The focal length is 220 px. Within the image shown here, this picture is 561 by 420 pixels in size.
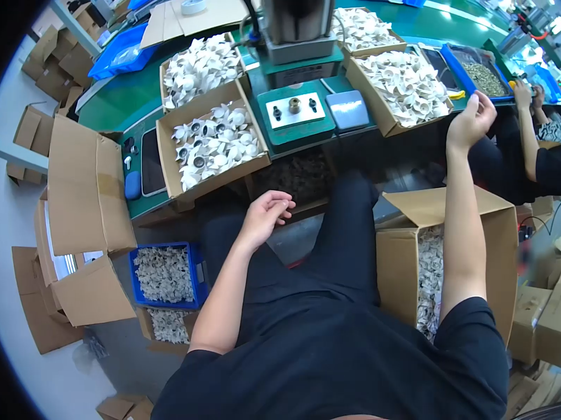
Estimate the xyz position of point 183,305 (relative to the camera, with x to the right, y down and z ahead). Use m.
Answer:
(-0.549, 0.518, 1.027)

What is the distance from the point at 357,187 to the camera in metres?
0.61

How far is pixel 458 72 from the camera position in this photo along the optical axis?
38.8 centimetres

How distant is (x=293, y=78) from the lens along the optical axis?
0.22 m

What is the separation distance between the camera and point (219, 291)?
0.38 m

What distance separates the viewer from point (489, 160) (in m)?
0.55

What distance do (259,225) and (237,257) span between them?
0.07 m

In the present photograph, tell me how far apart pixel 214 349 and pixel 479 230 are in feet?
1.79

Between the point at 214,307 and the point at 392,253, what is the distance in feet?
1.34

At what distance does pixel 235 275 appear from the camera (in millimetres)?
395

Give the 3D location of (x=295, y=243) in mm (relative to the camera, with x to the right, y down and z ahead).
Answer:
(75, 174, 1096)

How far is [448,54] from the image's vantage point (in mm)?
392

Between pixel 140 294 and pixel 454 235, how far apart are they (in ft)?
4.92

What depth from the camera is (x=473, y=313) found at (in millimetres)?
196

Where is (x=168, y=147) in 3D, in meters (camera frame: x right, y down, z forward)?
(-0.243, -0.133, 0.407)

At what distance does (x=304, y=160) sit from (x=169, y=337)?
128.1cm

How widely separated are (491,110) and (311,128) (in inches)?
14.15

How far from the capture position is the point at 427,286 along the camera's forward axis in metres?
0.61
